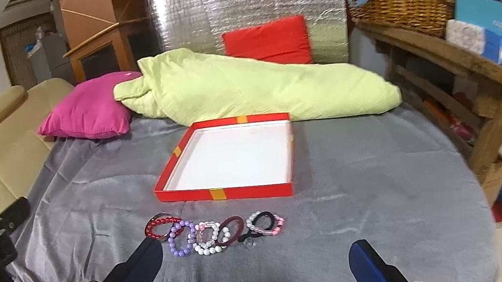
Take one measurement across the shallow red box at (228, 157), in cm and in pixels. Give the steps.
True span ≈ 30.1 cm
Edges: (168, 160), (293, 154)
Span in the image = √((293 − 168)² + (160 − 154)²) = 125 px
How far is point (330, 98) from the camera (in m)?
0.556
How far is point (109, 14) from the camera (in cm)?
74.9
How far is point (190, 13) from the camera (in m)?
0.931
